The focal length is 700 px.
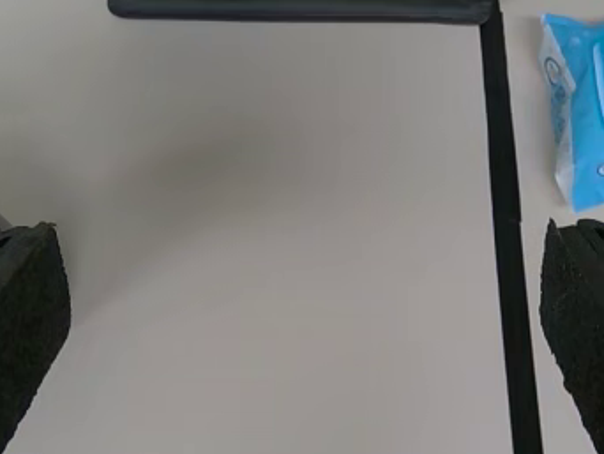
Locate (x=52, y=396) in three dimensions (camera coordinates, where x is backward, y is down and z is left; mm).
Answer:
(-434, 102, 150)

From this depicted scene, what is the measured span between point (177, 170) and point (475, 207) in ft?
0.679

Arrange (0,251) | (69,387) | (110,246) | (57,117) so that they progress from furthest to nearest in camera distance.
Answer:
(57,117) > (110,246) > (69,387) > (0,251)

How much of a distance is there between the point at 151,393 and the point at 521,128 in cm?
30.7

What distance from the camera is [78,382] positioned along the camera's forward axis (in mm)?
437

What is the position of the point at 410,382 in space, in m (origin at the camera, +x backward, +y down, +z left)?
(-0.425, 0.095, -0.067)

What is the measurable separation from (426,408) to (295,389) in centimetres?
8.0

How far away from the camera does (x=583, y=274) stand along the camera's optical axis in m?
0.096

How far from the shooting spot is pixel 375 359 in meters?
0.431

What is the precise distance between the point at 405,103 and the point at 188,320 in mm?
215

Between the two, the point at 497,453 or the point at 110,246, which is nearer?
the point at 497,453

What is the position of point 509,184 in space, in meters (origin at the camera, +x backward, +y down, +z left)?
(-0.471, -0.029, -0.144)

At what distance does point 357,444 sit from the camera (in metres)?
0.413

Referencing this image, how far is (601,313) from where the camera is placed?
0.089 meters

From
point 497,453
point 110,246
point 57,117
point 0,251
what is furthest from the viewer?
point 57,117

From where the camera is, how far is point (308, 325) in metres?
0.442

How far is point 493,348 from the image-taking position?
0.429 metres

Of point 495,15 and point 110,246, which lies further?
point 495,15

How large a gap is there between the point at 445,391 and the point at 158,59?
0.316 meters

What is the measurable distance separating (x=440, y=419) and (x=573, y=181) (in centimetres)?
17.3

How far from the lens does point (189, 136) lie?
1.633ft

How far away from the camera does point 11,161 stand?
0.498 m

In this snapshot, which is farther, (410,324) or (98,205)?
(98,205)
